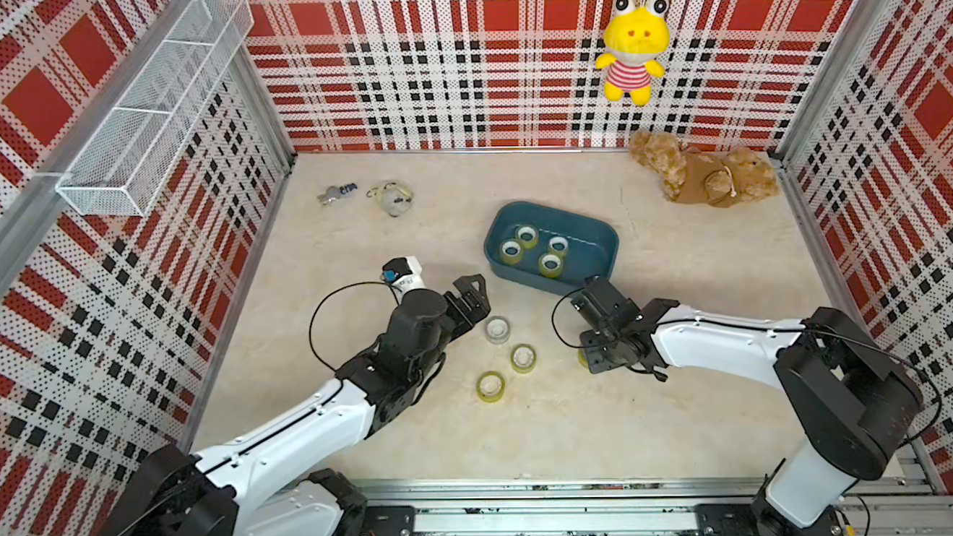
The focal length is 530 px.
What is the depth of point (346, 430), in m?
0.558
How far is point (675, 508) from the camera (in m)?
0.780
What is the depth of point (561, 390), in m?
0.888
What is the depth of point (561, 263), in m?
1.032
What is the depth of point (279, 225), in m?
1.128
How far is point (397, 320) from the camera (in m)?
0.630
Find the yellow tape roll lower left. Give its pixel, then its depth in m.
(490, 388), 0.890 m
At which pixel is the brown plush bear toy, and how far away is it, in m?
(737, 178), 1.079 m
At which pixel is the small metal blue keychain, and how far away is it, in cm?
(333, 194), 113.2 cm
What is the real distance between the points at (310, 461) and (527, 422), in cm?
41.5
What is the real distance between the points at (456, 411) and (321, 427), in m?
0.370
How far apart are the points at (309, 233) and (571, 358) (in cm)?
59.4
